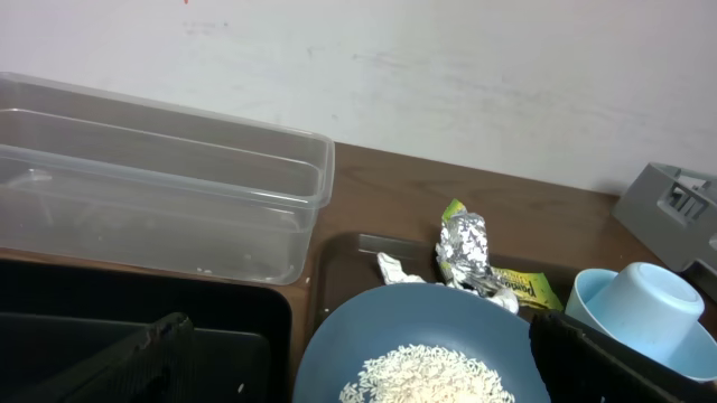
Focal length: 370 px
Q1. On which side, left or right, of the fingers is the light-blue bowl at <690, 362>?
A1. right

Q2. Self-check: in my camera frame, up or down to aim at the light-blue bowl at <690, 362>?
A2. down

Q3. what's the forward distance to the light-blue bowl at <690, 362> from the fingertips along the approach axis
[millimetres]
A3. 144 millimeters

